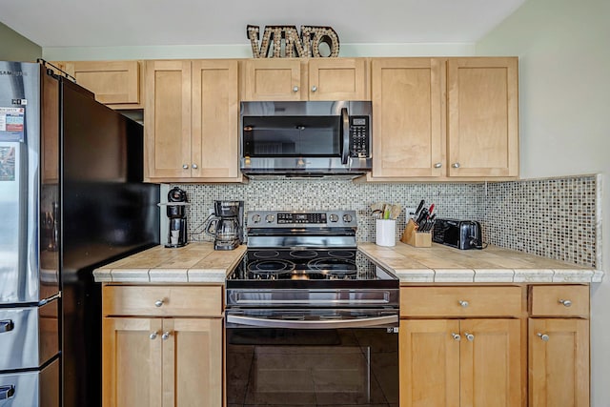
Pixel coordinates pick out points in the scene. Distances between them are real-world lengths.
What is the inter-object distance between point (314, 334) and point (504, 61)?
188cm

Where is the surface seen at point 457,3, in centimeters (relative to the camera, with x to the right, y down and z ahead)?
(87, -114, 167)

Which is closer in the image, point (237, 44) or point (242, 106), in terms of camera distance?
point (242, 106)

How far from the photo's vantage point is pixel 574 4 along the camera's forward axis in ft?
4.52

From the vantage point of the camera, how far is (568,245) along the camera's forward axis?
1461 millimetres

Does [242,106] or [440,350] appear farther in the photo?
[242,106]

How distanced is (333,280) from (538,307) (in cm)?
95

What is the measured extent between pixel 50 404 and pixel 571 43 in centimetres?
280

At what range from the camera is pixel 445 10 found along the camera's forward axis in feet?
5.66

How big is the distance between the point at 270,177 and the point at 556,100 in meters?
1.66

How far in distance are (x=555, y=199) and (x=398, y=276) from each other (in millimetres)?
966

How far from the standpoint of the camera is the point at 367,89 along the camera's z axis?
1.77 metres

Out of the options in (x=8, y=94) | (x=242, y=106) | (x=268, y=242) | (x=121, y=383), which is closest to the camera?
(x=8, y=94)

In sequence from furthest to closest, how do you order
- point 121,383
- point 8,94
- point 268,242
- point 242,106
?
point 268,242, point 242,106, point 121,383, point 8,94

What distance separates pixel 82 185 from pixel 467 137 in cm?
208

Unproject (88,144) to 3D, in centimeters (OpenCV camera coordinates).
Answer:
(-104, -28, 141)

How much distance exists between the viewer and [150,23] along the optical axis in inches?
72.2

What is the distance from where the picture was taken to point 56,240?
122 cm

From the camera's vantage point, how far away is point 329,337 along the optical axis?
1.31 metres

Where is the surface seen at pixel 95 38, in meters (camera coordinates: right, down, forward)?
(-1.44, -1.13, 2.01)

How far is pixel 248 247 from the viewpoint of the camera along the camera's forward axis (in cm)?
202

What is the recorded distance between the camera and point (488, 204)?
2066mm

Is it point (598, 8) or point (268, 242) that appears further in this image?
point (268, 242)
